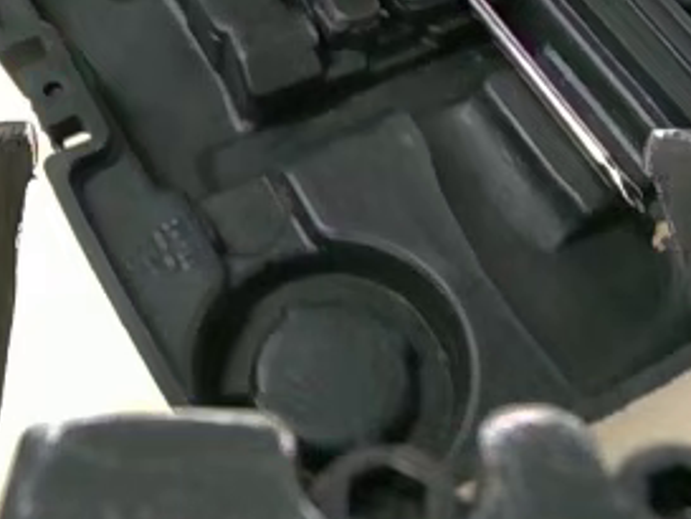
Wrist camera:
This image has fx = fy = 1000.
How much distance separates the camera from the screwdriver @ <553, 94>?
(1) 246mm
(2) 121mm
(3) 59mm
(1) 246mm
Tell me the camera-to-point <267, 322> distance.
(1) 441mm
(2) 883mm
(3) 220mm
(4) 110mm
(3) 220mm
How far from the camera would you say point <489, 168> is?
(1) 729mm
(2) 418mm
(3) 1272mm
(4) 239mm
(4) 239mm
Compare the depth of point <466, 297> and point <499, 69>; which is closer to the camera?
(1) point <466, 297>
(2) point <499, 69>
(1) point <466, 297>
